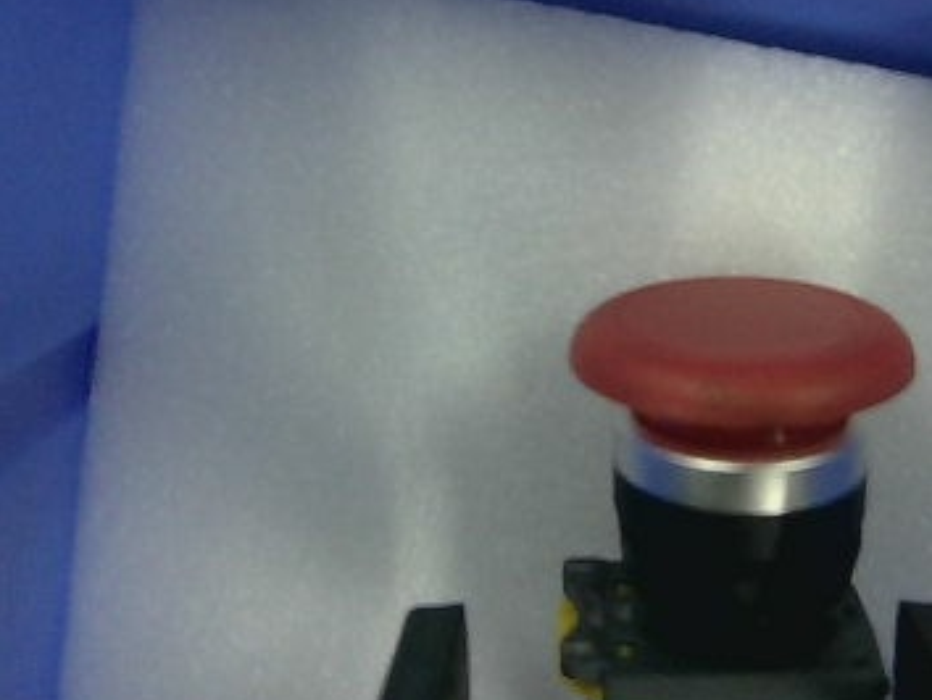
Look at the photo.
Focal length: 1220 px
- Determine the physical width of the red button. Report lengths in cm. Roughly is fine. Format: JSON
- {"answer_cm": 4}
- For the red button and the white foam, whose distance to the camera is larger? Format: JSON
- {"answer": "white foam"}
